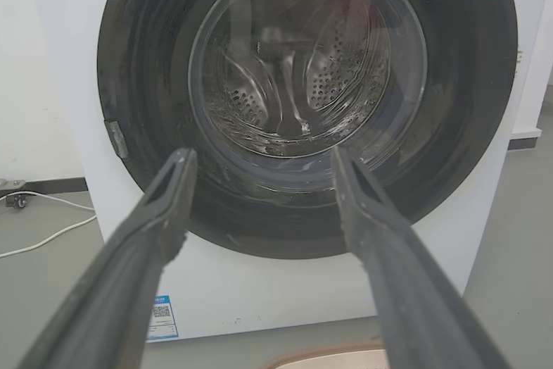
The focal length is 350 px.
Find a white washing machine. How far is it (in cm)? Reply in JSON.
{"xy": [293, 28], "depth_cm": 44.9}
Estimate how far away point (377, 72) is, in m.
0.49
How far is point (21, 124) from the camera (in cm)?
101.7
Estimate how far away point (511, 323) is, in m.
0.64
